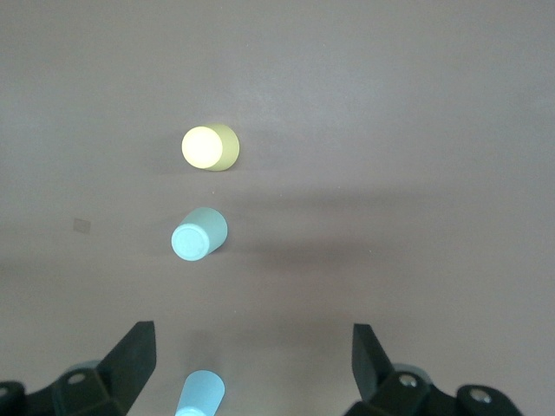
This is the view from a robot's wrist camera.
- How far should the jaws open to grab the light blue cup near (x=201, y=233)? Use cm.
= 6.4
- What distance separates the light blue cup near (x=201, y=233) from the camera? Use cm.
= 47.7
